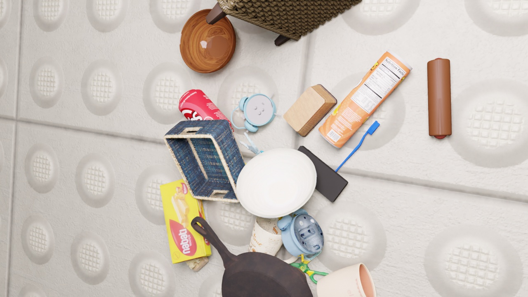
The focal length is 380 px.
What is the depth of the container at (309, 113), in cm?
81.9
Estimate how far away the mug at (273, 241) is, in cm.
86.7
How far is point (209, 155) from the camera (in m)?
0.83
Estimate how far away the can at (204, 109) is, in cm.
92.0
